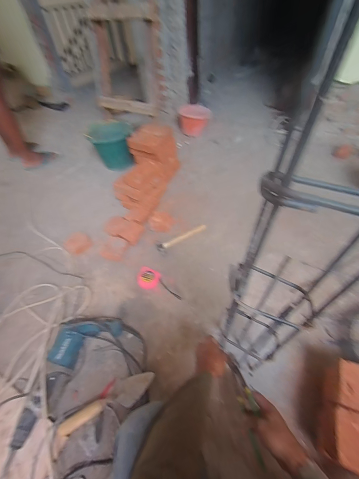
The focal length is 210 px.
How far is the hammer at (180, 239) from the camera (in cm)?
103.6
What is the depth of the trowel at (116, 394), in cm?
62.8
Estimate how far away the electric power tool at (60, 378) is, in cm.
69.3
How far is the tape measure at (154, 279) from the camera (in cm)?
88.3
